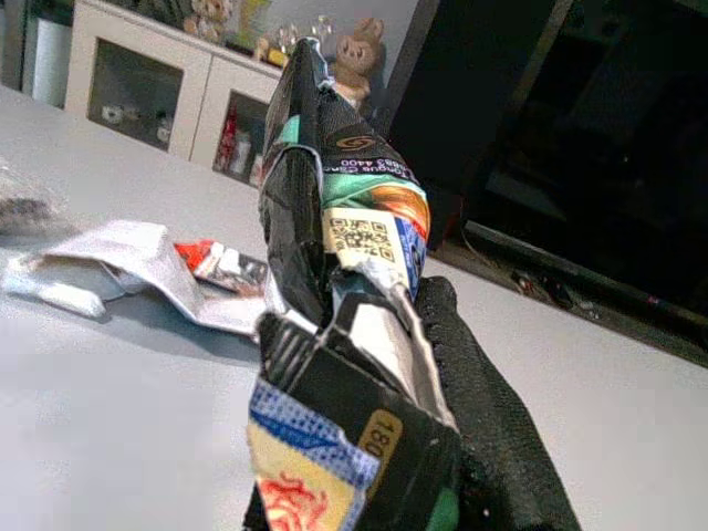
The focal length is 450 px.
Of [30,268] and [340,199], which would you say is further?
[30,268]

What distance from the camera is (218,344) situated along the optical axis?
0.332 meters

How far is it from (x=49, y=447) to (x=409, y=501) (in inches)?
8.85

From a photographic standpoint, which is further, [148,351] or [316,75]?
[148,351]

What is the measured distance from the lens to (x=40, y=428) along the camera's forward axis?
0.736 feet

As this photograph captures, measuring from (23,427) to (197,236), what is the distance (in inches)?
11.21

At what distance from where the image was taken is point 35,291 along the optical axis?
0.307 m

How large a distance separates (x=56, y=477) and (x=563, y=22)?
1.212 metres

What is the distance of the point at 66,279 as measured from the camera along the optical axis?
313 millimetres

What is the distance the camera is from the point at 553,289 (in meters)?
1.109

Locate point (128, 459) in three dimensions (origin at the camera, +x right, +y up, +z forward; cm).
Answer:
(-11.2, -10.4, 22.5)

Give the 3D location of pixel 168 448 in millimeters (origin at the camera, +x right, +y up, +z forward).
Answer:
(-98, -104, 239)

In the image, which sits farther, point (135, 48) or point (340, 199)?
point (135, 48)

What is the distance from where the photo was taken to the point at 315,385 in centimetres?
6.6

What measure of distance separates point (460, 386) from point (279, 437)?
0.094ft

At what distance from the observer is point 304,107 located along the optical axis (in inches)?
4.14

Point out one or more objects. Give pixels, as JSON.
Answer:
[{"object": "dark wrapper", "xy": [337, 253]}]

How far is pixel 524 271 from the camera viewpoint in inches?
45.38
